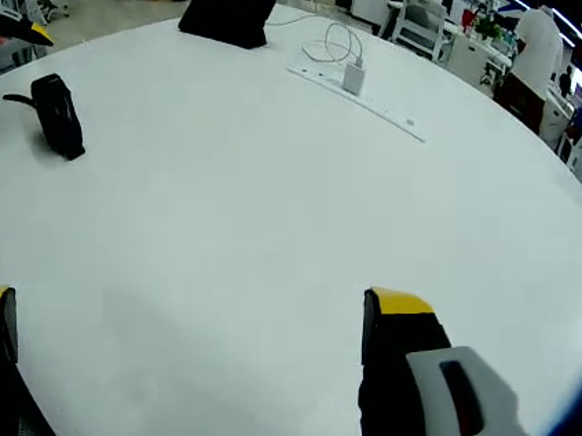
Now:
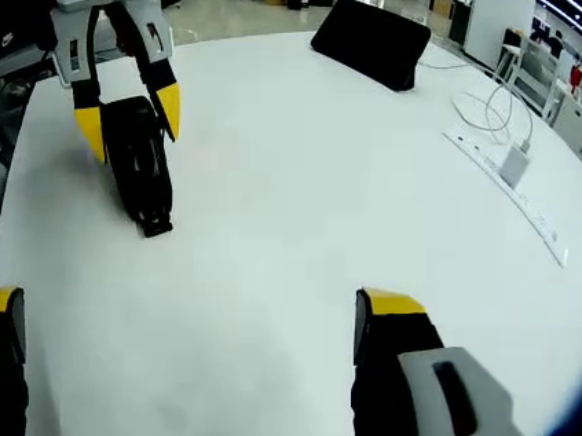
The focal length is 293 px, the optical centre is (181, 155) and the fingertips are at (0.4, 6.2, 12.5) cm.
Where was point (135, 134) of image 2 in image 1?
[52, 94]
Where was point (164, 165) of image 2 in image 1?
[73, 114]
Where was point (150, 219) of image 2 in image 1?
[70, 148]
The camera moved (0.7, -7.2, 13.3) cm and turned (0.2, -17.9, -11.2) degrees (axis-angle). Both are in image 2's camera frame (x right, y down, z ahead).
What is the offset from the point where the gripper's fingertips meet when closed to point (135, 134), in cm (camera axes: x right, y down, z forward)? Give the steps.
Match in image 1: (52, 94)
Lens distortion: too large to triangulate
Estimated depth ≈ 21.2 cm
Right of the camera = (x − centre x) × depth / focal length = (135 − 181) × 21.2 / 293 = -3.3 cm
Down from the camera = (y − centre y) × depth / focal length = (134 − 155) × 21.2 / 293 = -1.5 cm
From the fingertips = (right, down, depth) − fingertips = (-3.3, -1.5, 21.2) − (0.4, 6.2, 12.5) = (-3.7, -7.7, 8.7) cm
Between the fingers? no
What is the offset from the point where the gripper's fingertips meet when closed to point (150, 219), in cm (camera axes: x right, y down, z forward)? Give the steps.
Match in image 1: (70, 148)
Lens distortion: small
Corrected for the turn = (70, 148) rotated by (-0.2, 17.9, 11.2) degrees = (169, 138)
Shift in y = 138 − 219 = -81 px
Pixels from centre = 138 − 155 = -17 px
Depth = (focal length × move down − pixels from centre × move ahead) / shift = (293 × (-7.2) − (-17) × 13.3) / (-81) = (-2109.6 − (-226.1)) / (-81) = -1883.5 / (-81) = 23.3 cm
Right of the camera ≈ -2.6 cm
Down from the camera ≈ 5.2 cm
From the fingertips = (right, down, depth) − fingertips = (-2.6, 5.2, 23.3) − (0.4, 6.2, 12.5) = (-3.0, -1.0, 10.8) cm
Between the fingers? no
